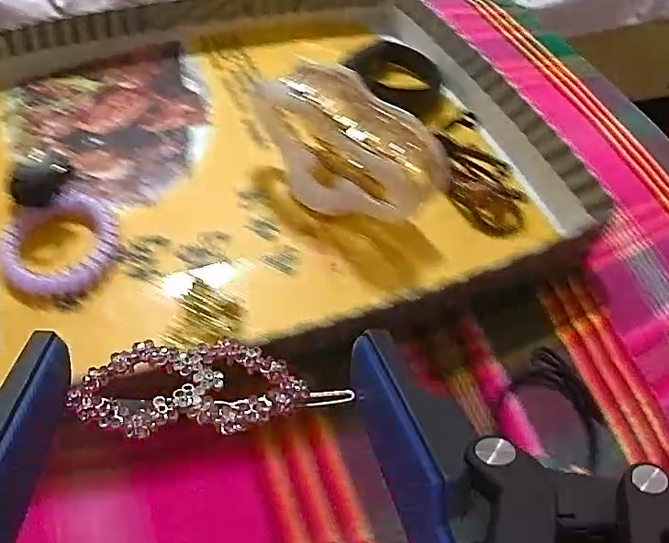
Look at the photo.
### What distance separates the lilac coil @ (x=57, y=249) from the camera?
about 218mm

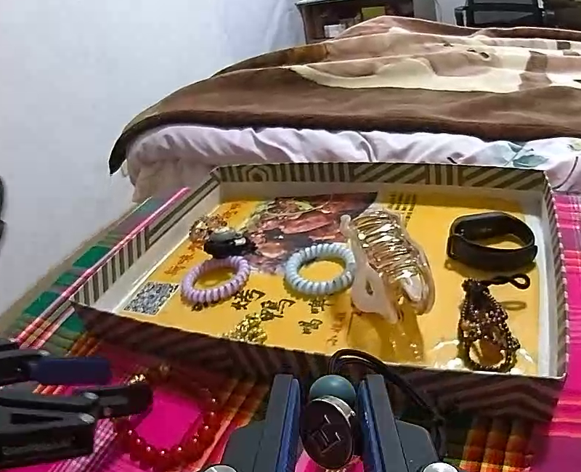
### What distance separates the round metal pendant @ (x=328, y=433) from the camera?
about 107mm

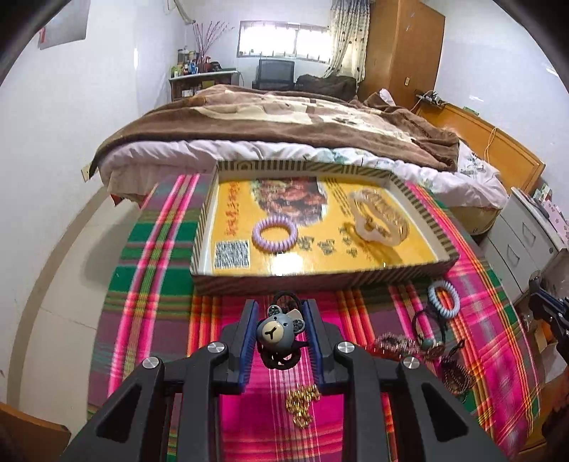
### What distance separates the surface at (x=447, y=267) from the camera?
about 230mm

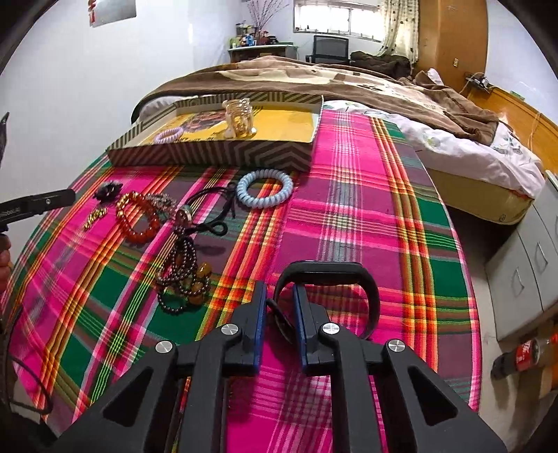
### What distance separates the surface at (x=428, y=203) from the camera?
about 187mm

